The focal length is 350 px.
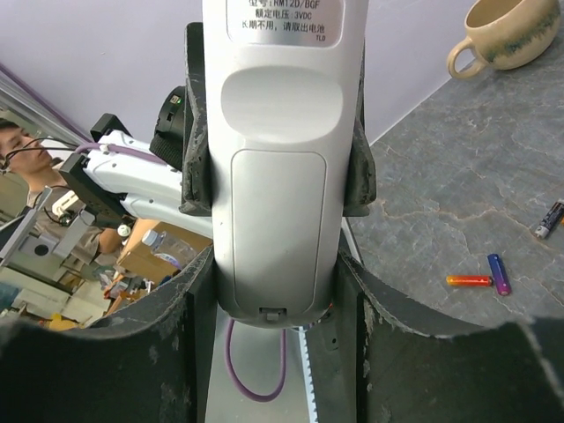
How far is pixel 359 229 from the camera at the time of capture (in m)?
0.533

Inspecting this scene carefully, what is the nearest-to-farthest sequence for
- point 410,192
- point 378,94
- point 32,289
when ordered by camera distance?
point 410,192, point 378,94, point 32,289

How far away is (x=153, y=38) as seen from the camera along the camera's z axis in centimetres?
57.1

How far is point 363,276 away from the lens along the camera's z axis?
10.7cm

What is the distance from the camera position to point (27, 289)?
3149 millimetres

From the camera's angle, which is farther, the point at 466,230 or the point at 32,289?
the point at 32,289

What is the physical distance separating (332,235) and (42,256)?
77.9 centimetres

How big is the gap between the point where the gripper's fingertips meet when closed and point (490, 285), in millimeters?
290

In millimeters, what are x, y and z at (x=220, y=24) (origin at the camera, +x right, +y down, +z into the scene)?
(-15, -49, 89)

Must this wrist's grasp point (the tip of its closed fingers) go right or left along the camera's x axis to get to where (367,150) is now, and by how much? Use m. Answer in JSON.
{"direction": "right", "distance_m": 0.030}

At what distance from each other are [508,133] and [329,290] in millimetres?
423

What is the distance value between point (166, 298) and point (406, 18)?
0.634 metres

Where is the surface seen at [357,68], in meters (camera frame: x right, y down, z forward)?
(0.021, -0.040, 0.095)

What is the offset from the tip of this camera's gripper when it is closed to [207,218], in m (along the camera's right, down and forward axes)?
(-0.086, -0.010, 0.270)

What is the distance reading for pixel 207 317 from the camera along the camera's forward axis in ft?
0.353

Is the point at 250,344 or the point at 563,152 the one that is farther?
the point at 250,344

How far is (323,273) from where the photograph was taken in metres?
0.119

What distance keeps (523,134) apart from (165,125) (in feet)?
1.342

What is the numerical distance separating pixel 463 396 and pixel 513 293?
0.342 m

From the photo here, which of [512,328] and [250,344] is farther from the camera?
[250,344]

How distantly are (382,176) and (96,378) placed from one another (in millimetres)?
553

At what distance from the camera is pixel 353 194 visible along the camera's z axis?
107 mm

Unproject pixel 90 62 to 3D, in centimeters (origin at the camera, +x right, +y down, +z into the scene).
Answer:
(-33.6, -26.4, 60.2)

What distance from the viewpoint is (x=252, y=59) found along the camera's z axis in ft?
0.293

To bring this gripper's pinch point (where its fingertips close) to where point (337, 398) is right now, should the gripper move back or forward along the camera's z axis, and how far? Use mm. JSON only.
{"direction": "forward", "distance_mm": 244}

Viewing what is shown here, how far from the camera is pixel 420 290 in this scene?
398 mm

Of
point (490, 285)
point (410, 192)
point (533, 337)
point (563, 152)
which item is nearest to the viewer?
point (533, 337)
